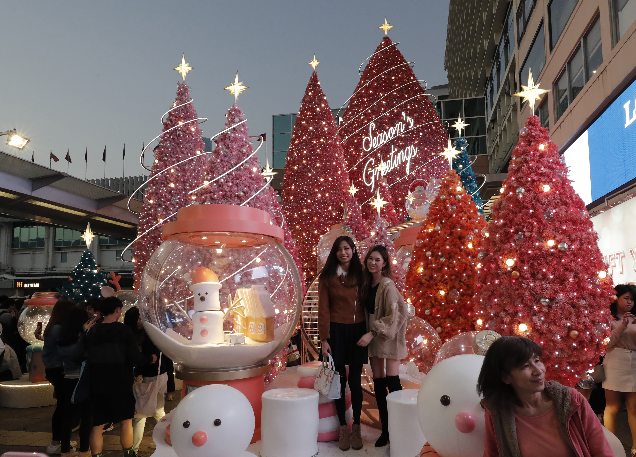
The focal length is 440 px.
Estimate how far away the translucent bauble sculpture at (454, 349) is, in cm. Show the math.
Opposite edges: (433, 365), (476, 332)
Real size ≈ 40.6 cm
Apparent size = √((476 - 433)² + (365 - 332)²) = 54 px
Depth = focal length × real size / apparent size = 440 × 40.6 / 54 = 330.8 cm
